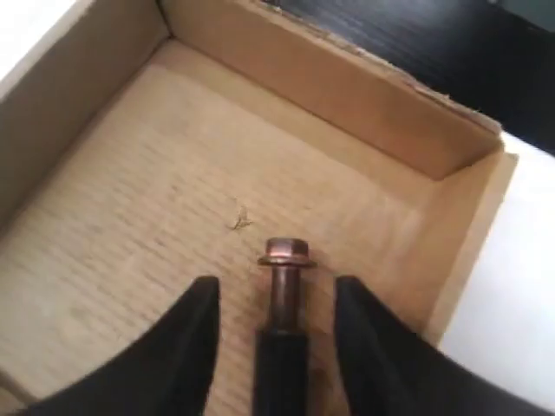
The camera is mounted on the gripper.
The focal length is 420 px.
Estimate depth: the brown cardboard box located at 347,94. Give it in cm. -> 16.0
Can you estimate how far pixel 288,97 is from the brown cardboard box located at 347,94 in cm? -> 3.4
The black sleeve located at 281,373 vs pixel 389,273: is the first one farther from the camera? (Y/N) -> N
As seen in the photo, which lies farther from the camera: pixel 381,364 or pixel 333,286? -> pixel 333,286
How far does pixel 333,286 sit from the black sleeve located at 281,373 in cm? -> 4.0
